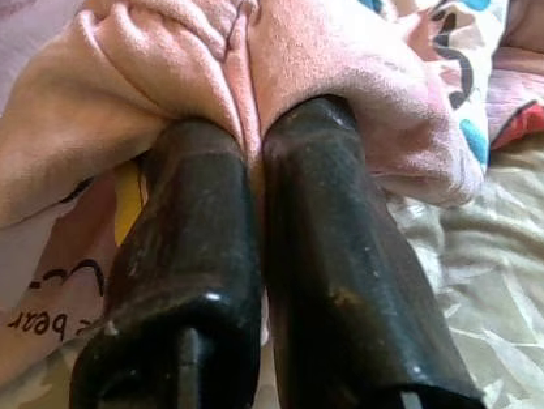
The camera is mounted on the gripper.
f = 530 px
Please give distance of pixel (x=150, y=128) from pixel (x=528, y=178). (in centimeters) About 38.2cm.
Which lies at a shorter distance from the camera: pixel (x=463, y=312) or pixel (x=150, y=128)? Pixel (x=150, y=128).
If I'm looking through this camera, how far away is pixel (x=78, y=89)? (in centimeters) About 9.5cm.
